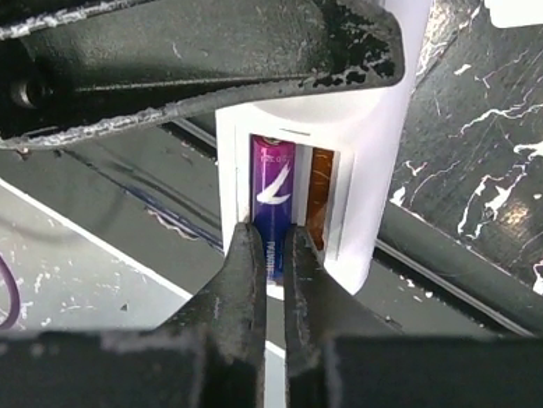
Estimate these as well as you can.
The point at column 263, row 235 is it farther from camera than the point at column 214, row 190?
A. Yes
B. No
Answer: B.
How much distance lies between the point at column 71, row 278 and the purple battery at pixel column 271, row 175, point to point?
A. 395 cm
B. 38 cm
C. 83 cm
D. 181 cm
Answer: B.
Is the point at column 113, row 214 or the reddish battery at pixel column 320, row 194 the nearer one?
A. the reddish battery at pixel column 320, row 194
B. the point at column 113, row 214
Answer: A.
which one is more distant the purple battery at pixel column 271, row 175 or the point at column 271, row 62
A. the point at column 271, row 62
B. the purple battery at pixel column 271, row 175
Answer: B.
The point at column 71, row 278 is how far from the camera?
A. 5 cm
B. 22 cm
C. 10 cm
D. 46 cm
Answer: D.
What is the direct line distance between the reddish battery at pixel column 320, row 194 and the point at column 113, row 214?
A. 30 cm
B. 67 cm
C. 101 cm
D. 45 cm
Answer: A.
I want to know how far the point at column 232, row 91 is from the camera.
A. 10 cm
B. 20 cm
Answer: A.
